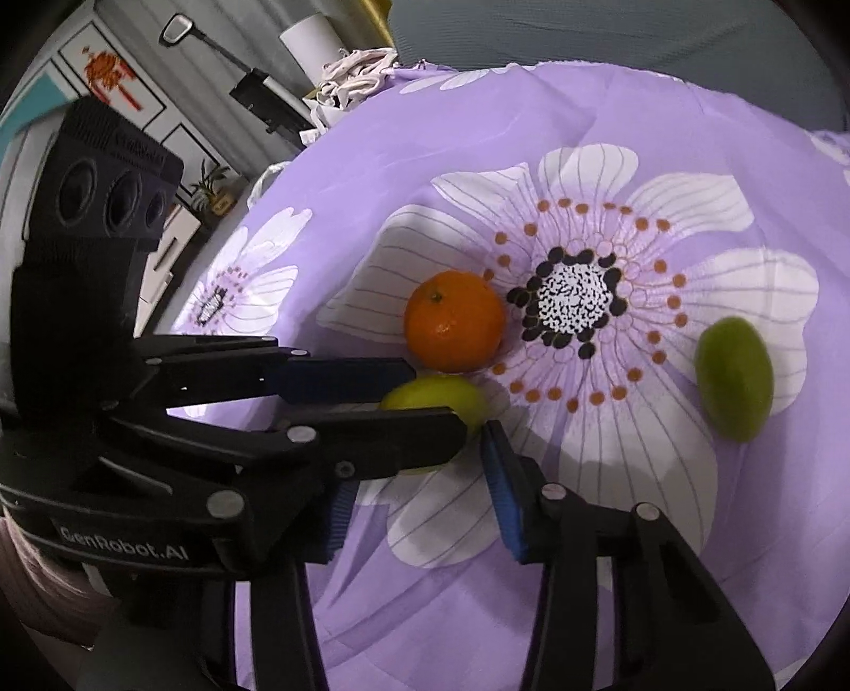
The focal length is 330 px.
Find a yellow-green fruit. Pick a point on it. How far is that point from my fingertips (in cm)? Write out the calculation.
Where the fingertips would meet: at (429, 437), depth ~ 12.9 cm
Yellow-green fruit: at (458, 394), depth ~ 11.4 cm
Forward = object depth - fingertip depth = 11.4 - 12.9 = -1.5 cm
Right of the fingertips ~ 1.0 cm
Down from the fingertips ~ -2.0 cm
Straight-line distance = sqrt(forward**2 + right**2 + down**2) = sqrt((-1.5)**2 + 1.0**2 + (-2.0)**2) = 2.7 cm
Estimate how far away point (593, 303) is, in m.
0.12
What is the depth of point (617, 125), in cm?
17.2
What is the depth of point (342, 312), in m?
0.15
